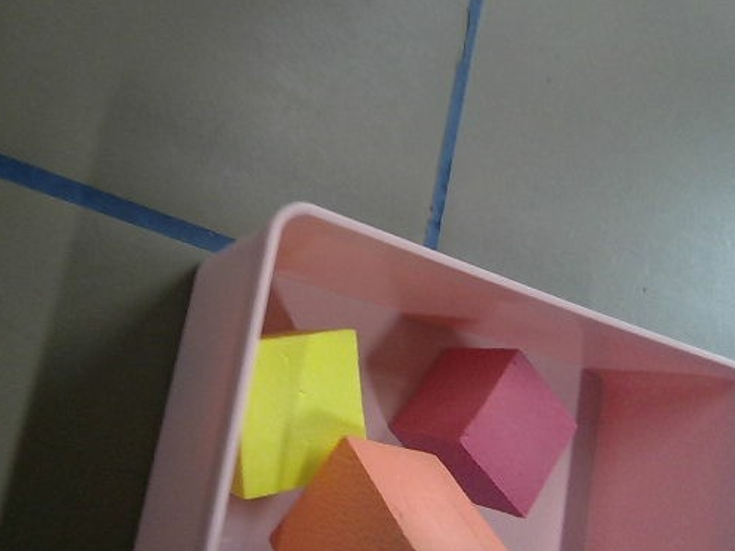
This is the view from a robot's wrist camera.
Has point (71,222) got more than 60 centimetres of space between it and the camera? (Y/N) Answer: N
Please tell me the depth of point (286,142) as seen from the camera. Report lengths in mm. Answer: approximately 367 millimetres
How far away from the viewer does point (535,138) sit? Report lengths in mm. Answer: approximately 474 millimetres
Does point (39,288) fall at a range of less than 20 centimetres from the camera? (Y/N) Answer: N
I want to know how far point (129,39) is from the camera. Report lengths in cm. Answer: approximately 32.3 centimetres
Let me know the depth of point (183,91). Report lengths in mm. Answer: approximately 336 millimetres
